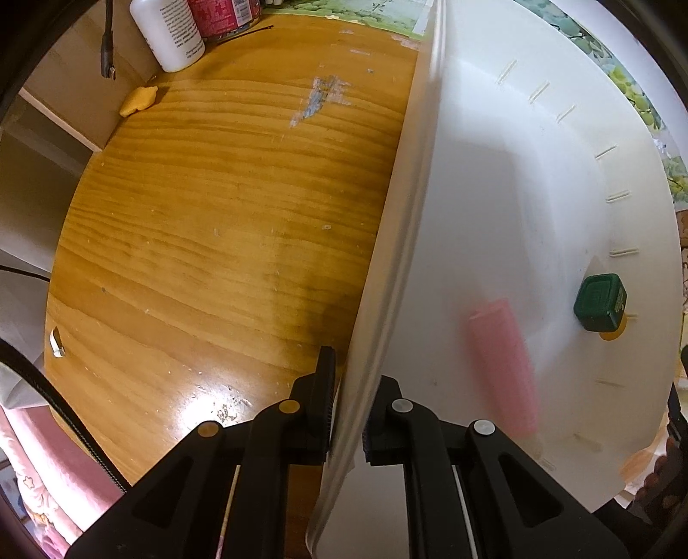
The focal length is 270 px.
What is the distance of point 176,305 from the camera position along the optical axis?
0.244 meters

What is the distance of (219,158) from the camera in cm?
25.6

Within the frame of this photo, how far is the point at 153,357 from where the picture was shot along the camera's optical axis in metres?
0.238

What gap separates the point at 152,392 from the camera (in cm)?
23.5

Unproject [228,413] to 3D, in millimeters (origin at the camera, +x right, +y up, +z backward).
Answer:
(-123, -135, -244)

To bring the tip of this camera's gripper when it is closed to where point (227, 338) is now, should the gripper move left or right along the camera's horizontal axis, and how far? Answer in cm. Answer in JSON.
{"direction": "left", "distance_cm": 11.7}

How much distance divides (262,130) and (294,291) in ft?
0.638

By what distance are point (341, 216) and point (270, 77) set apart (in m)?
0.236

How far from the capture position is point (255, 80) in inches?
10.44

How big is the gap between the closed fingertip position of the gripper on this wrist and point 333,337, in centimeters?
12.9

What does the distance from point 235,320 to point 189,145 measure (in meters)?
0.226

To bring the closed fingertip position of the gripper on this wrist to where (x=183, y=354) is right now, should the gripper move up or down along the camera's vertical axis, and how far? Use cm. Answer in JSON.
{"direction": "down", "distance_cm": 3.6}

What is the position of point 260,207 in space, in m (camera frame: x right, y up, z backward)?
(-0.086, 0.084, -0.258)

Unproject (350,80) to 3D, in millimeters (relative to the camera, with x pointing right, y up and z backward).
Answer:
(10, 280, -276)

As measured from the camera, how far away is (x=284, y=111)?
0.265 m

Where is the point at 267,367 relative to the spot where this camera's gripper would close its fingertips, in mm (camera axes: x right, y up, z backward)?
(-75, -44, -121)

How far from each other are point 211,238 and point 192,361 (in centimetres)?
13.2

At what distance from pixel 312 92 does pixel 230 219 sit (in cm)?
19.5

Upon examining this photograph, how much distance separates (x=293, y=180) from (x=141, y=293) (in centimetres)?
21.7

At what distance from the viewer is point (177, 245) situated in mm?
248

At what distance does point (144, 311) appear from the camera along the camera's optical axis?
0.240m

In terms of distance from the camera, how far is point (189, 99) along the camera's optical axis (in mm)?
256
